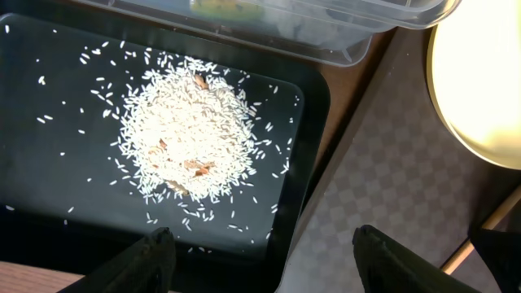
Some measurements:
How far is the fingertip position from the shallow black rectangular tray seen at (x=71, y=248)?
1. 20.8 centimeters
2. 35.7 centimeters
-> 1. 20.8 centimeters
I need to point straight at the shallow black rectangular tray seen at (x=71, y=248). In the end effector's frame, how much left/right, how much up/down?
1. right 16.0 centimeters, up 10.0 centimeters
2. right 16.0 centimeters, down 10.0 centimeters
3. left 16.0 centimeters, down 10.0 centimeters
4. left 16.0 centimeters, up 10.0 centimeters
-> 3. left 16.0 centimeters, down 10.0 centimeters
